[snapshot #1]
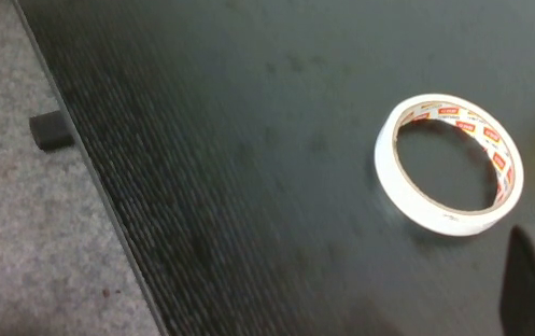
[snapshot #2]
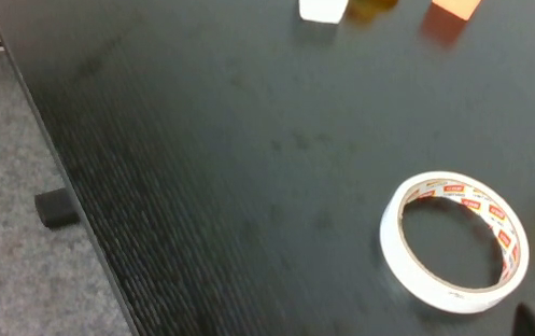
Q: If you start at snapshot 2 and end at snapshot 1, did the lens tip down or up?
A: Down
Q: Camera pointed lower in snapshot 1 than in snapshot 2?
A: Yes
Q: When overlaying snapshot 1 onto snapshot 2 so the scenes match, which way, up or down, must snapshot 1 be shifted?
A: Down
